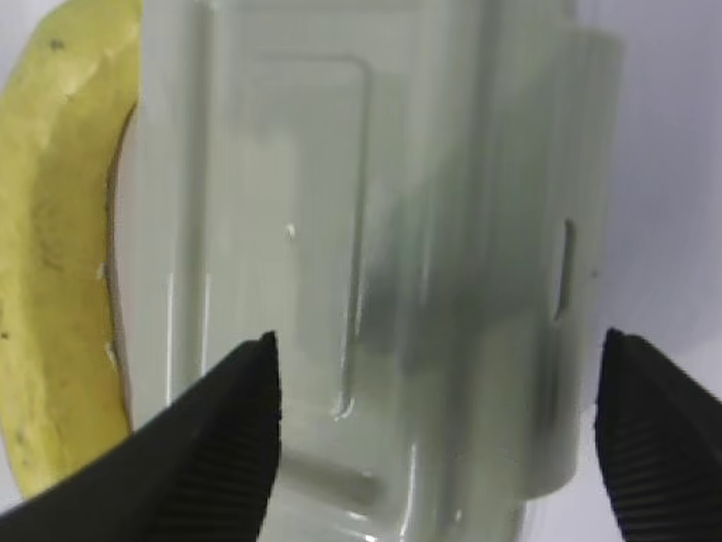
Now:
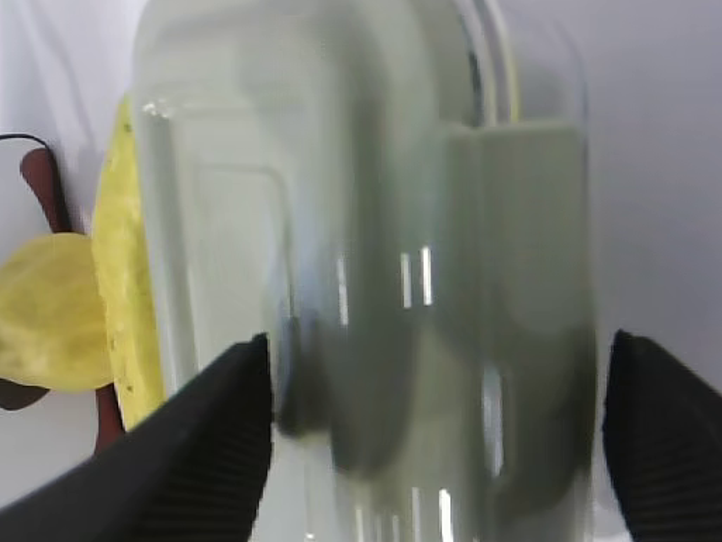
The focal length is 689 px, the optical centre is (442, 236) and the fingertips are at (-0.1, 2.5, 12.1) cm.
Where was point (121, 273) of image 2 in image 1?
[13, 205]
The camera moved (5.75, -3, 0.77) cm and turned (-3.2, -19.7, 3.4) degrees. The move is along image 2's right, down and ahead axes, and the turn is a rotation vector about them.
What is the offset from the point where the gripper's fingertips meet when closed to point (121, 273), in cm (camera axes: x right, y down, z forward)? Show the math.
In image 1: (13, 205)
Lens distortion: small
With the camera's turn undone = (13, 205) rotated by (3.2, 19.7, -3.4) degrees = (290, 188)
Shift in x = 290 - 121 = 169 px
Pixels from centre = 290 - 442 = -152 px
Depth = (focal length * move right - pixels from centre * move ahead) / shift = (689 * 5.75 - (-152) * 0.77) / 169 = (3961.75 - (-117.04)) / 169 = 4078.79 / 169 = 24.1 cm
Right of the camera = (x - centre x) * depth / focal length = (121 - 442) * 24.1 / 689 = -11.2 cm
Down from the camera = (y - centre y) * depth / focal length = (273 - 236) * 24.1 / 689 = 1.3 cm
From the fingertips = (right, down, depth) - fingertips = (-11.2, 1.3, 24.1) - (-0.1, 2.5, 12.1) = (-11.1, -1.2, 12.0) cm
Would the fingertips close on that exact spot? no
